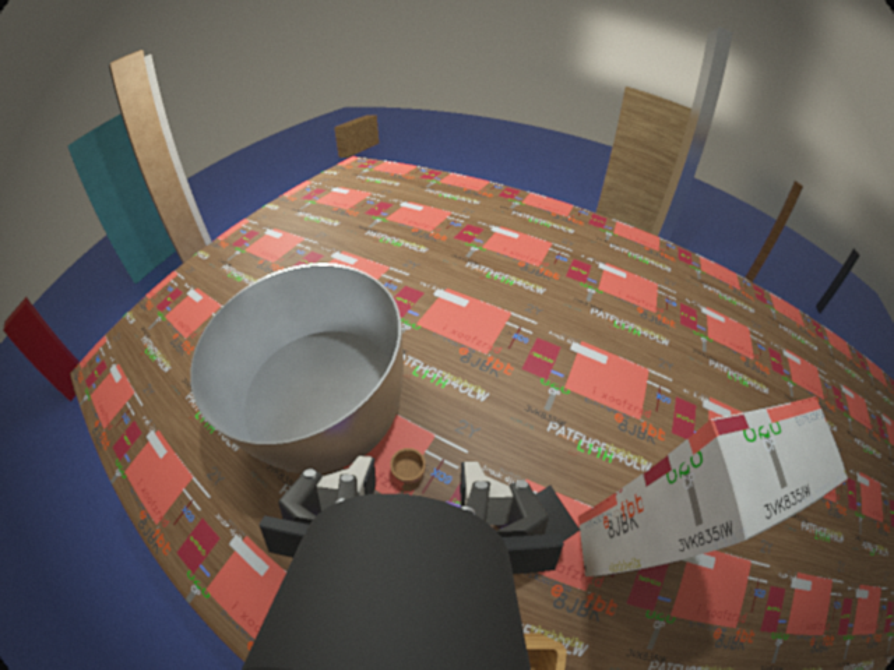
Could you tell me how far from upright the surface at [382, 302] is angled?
Approx. 2°
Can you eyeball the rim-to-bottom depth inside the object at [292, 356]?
Approx. 92 mm
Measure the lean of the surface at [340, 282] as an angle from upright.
Approx. 2°
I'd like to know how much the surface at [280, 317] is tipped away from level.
Approx. 83°
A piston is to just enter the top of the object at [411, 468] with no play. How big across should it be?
Approx. 26 mm
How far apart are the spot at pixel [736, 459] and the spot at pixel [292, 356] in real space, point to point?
Approx. 403 mm
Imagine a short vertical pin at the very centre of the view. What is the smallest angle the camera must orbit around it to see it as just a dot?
Approx. 41°
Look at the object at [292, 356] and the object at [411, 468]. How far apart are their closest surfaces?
Approx. 20 mm
